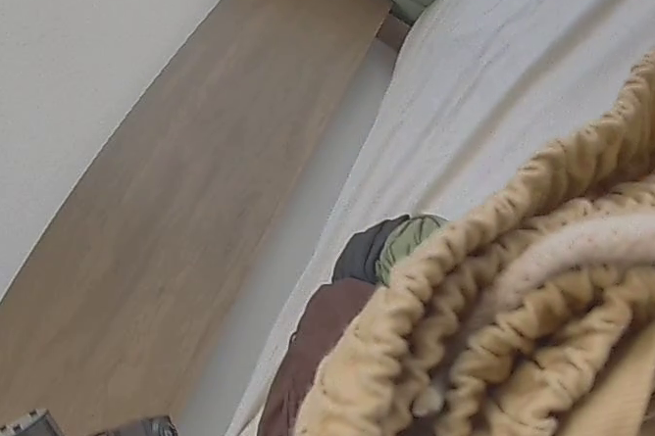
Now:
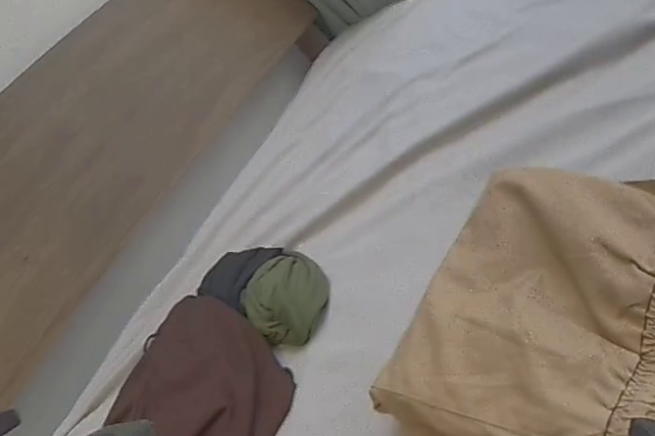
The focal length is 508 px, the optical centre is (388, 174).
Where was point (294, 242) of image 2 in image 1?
[420, 206]
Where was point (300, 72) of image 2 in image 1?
[389, 61]
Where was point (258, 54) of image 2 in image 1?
[344, 54]
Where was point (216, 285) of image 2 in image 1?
[349, 267]
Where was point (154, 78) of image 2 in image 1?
[251, 97]
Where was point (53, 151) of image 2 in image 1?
[169, 183]
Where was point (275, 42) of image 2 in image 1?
[357, 39]
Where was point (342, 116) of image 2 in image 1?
[440, 84]
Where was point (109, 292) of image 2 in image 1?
[247, 308]
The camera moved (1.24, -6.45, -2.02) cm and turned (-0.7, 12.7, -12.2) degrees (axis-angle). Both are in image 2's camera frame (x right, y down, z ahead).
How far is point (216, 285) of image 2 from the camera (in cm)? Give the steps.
Match in image 1: (349, 267)
Lens distortion: too large to triangulate
Estimated depth ≈ 64.6 cm
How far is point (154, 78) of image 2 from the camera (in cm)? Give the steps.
Match in image 1: (251, 97)
Lens distortion: too large to triangulate
Estimated depth ≈ 107.8 cm
